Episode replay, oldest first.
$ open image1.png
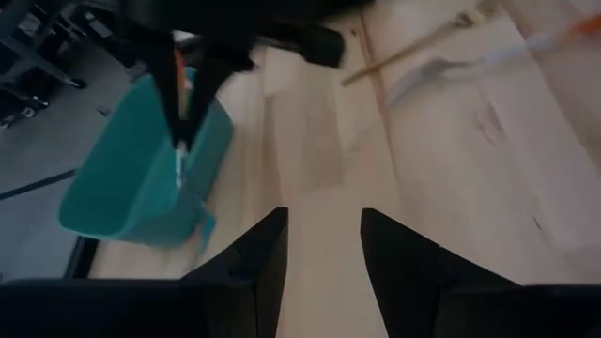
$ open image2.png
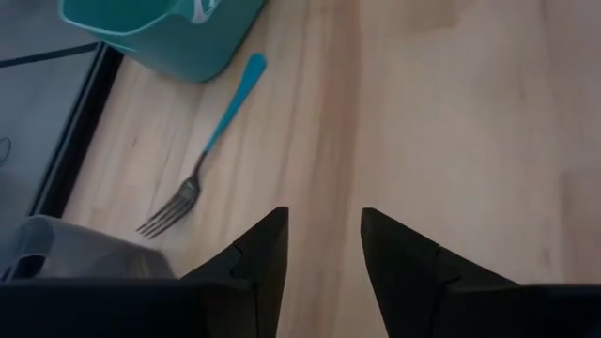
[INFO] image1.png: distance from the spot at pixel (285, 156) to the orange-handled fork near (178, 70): 17.4 centimeters
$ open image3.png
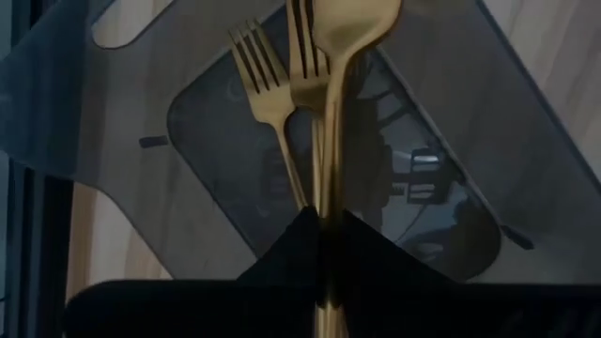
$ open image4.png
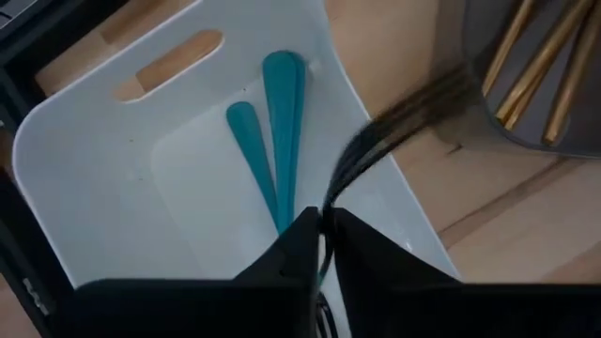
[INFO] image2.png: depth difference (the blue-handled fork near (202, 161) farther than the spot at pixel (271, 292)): 16.9 centimeters
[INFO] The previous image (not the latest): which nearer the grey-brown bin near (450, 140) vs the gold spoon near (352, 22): the gold spoon
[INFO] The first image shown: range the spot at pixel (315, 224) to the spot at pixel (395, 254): 20.6 centimeters
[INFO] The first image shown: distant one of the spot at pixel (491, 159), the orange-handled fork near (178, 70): the spot at pixel (491, 159)
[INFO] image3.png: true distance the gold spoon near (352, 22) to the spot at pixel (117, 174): 16.3 centimeters
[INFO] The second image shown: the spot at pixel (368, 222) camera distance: 9.6 centimeters
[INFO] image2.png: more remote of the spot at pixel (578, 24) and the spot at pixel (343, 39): the spot at pixel (343, 39)
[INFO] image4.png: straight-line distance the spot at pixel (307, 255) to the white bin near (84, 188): 12.6 centimeters
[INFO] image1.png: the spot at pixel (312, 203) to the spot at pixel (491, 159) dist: 15.7 centimeters
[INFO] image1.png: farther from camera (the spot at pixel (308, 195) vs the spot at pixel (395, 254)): the spot at pixel (308, 195)
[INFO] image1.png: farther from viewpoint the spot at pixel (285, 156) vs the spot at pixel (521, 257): the spot at pixel (285, 156)
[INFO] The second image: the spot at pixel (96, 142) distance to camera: 30.5 centimeters
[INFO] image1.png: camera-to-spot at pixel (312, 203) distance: 29.2 centimeters
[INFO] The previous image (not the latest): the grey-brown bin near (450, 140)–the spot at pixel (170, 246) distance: 17.3 centimeters
